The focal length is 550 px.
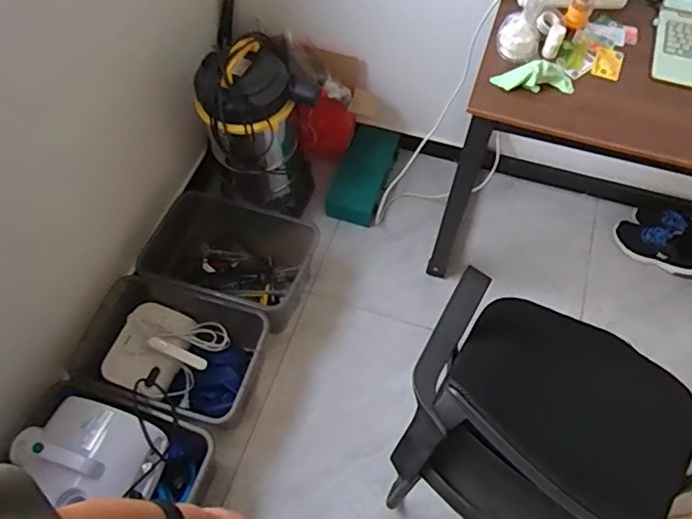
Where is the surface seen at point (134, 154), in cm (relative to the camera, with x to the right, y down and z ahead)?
(-64.2, -32.0, 167.7)

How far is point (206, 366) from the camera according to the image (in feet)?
4.796

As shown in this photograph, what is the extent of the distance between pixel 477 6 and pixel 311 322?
3.577 feet

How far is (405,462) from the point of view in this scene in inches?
39.88

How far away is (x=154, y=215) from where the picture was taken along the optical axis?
177.5 centimetres

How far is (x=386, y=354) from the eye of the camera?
58.60 inches

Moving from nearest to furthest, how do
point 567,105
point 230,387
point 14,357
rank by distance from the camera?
point 567,105
point 230,387
point 14,357

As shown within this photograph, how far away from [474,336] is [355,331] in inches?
16.48

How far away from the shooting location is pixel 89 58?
1319 mm

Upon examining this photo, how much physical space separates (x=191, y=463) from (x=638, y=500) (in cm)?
91.9

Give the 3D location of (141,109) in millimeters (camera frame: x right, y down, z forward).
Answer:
(-588, -432, 1589)

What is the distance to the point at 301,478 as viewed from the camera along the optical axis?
4.596 feet

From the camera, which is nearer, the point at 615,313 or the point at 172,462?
the point at 172,462

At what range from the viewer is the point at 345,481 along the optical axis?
138.0cm

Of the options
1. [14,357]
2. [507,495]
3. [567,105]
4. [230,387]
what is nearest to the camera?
[507,495]

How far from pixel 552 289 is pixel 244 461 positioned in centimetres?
101.1

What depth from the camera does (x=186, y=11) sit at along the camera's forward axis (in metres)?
1.481

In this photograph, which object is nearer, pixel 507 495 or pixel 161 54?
pixel 507 495

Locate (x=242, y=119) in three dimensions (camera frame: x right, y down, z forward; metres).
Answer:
(-0.255, -0.343, 1.358)

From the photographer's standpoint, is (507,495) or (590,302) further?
(590,302)

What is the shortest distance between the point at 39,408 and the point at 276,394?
0.573 m

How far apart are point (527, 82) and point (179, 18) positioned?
3.084ft

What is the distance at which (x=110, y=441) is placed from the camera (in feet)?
3.868
